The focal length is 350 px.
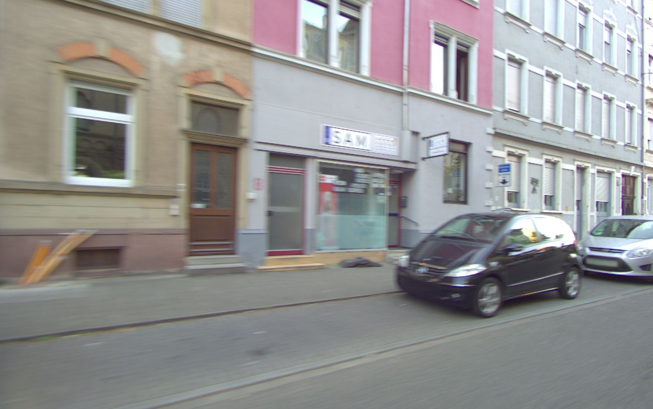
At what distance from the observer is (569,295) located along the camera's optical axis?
6703 millimetres

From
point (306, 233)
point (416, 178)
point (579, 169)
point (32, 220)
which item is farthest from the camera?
point (579, 169)

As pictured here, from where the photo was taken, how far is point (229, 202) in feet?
27.3

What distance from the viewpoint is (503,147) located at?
13456mm

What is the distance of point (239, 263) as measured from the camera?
7682 millimetres

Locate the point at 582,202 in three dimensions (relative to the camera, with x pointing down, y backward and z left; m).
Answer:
(-0.07, -16.75, -12.19)

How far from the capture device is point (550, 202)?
15.5m

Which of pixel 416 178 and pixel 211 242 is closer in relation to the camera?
pixel 211 242

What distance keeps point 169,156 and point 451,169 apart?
1028 centimetres

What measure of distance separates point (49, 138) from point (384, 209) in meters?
7.94

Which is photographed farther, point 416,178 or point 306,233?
point 416,178

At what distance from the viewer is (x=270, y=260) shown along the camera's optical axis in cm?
848

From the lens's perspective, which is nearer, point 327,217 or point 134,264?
point 134,264

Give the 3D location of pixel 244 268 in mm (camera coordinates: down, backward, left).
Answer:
(1404, -8055, 1868)

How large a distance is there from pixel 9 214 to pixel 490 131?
13.5m

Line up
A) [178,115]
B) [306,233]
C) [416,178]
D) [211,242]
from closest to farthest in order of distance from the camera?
[178,115] < [211,242] < [306,233] < [416,178]

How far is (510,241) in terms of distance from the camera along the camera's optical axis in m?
6.53

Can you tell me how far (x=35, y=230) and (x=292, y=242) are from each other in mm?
5190

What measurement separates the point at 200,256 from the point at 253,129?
10.0 feet

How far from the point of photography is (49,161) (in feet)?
21.1

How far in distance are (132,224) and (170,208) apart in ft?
2.49

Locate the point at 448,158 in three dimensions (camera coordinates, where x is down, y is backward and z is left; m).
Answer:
(-1.60, -12.73, -4.40)

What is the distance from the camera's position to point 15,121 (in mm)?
6235
